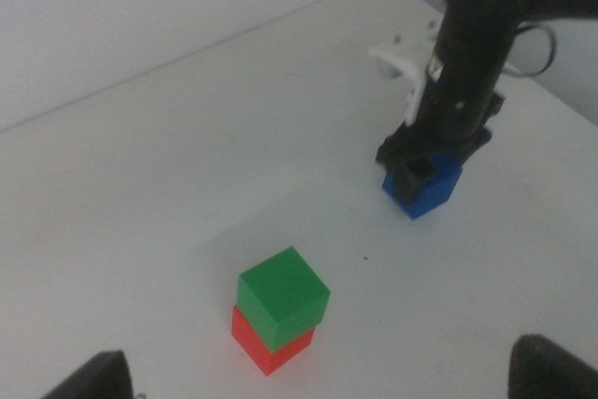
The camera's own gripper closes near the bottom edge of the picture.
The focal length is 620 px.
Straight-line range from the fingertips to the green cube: 0.33 m.
